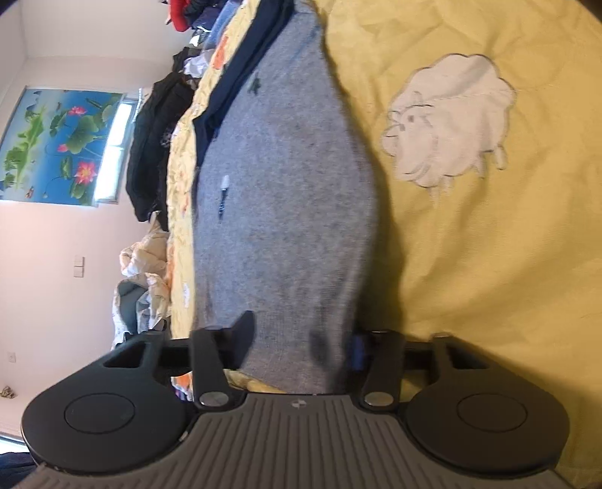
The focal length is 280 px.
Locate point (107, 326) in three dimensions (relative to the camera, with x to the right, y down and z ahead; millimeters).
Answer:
(-1603, 630, 1910)

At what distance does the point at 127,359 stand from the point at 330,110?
18.3cm

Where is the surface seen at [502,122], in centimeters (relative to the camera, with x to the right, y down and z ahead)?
(8.1, -5.1, 8.0)

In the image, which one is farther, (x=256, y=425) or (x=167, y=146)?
(x=167, y=146)

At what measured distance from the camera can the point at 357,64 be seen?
0.155 meters

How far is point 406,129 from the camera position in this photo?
0.124 metres

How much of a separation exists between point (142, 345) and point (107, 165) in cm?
271.5

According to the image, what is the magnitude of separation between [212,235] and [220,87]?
0.863 ft

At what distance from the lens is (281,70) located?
9.78 inches

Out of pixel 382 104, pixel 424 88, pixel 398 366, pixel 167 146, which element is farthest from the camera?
pixel 167 146

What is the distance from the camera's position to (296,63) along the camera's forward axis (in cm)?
22.3

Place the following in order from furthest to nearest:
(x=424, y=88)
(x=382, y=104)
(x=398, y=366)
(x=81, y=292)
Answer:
1. (x=81, y=292)
2. (x=382, y=104)
3. (x=424, y=88)
4. (x=398, y=366)

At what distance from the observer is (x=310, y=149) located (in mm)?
195

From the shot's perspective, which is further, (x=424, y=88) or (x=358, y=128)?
(x=358, y=128)

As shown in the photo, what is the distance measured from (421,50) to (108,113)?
9.899ft

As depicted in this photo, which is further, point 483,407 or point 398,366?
point 398,366

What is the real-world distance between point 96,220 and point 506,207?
2624 millimetres

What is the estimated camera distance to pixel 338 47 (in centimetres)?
17.2

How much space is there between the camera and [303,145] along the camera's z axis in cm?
20.4

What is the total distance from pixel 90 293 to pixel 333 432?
2537 mm

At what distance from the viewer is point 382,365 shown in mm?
73

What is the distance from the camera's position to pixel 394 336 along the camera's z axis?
3.57 inches

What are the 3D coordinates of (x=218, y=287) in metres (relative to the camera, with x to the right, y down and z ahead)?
(-0.104, 0.047, 0.361)
